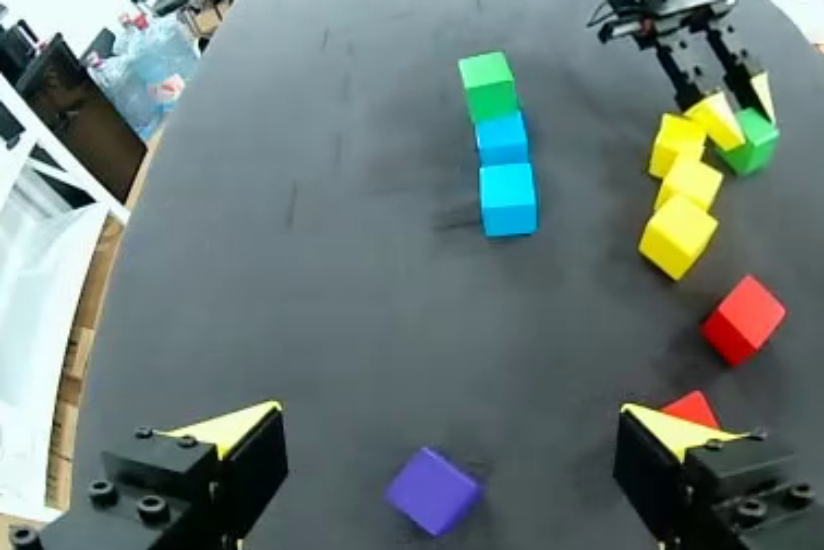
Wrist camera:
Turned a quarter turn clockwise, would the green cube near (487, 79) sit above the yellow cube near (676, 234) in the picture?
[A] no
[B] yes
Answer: B
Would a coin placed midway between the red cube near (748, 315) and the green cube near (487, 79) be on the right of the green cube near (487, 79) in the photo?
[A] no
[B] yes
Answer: B
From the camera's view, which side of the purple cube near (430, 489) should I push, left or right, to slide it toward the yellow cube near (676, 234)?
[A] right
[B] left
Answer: B
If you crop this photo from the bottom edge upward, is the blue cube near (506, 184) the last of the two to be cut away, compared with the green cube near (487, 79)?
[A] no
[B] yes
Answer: A
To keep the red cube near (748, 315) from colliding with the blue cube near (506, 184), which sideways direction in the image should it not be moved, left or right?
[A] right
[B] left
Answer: B
